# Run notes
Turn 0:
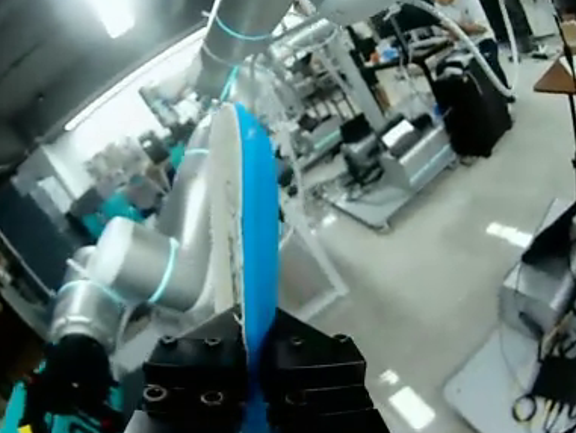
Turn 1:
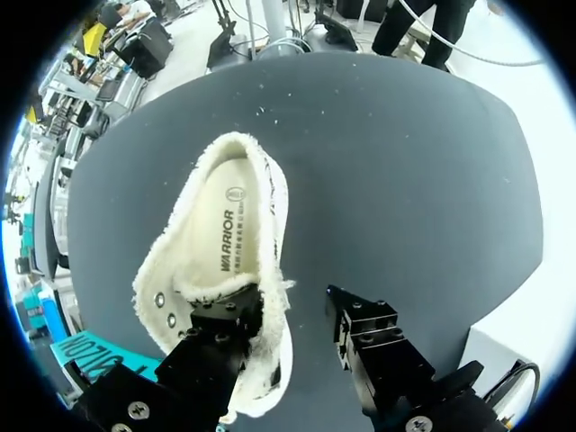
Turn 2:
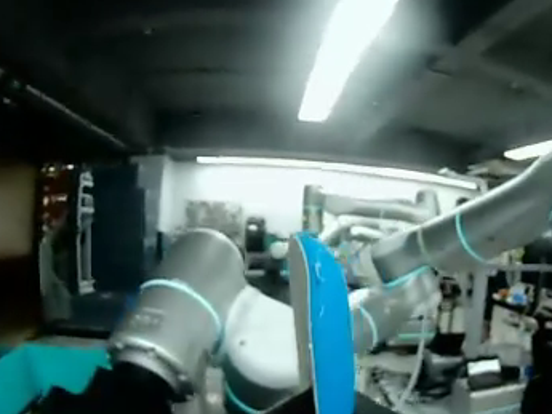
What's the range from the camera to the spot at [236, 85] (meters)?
Depth: 3.92 m.

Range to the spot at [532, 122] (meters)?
The camera is 3.42 m from the spot at [532, 122].

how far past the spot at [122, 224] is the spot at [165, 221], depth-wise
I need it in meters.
Around 3.35 m deeper.

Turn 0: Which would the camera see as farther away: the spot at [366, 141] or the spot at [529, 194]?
The spot at [366, 141].

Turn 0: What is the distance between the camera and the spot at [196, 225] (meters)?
About 0.41 m from the camera.

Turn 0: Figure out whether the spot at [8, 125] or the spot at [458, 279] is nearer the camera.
The spot at [458, 279] is closer.

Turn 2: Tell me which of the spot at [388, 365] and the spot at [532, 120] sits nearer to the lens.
The spot at [388, 365], I think.

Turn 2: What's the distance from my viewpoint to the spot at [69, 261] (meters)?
About 3.32 m.

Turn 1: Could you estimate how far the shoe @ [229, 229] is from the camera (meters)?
Roughly 0.14 m.

